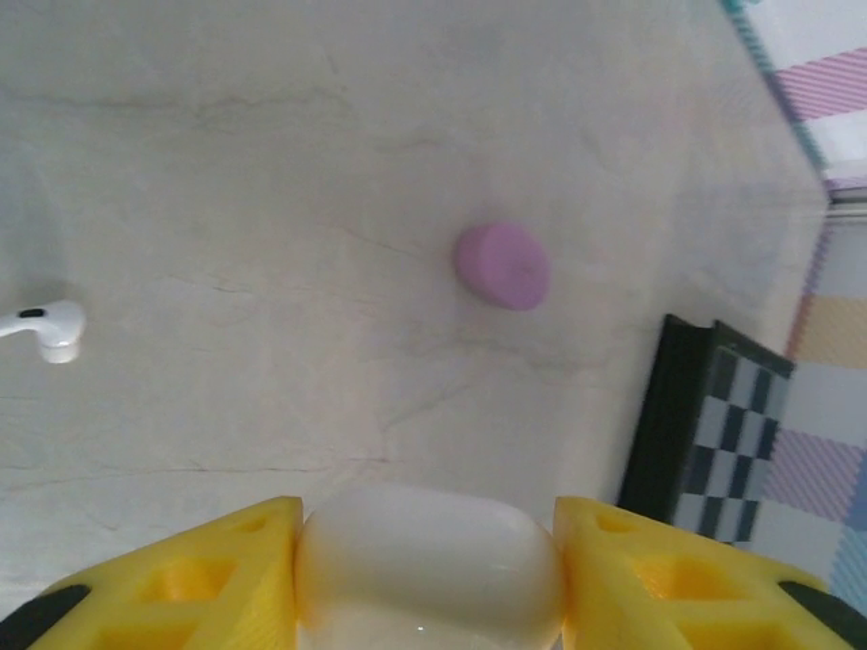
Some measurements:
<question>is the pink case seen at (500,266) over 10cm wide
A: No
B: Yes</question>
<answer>A</answer>
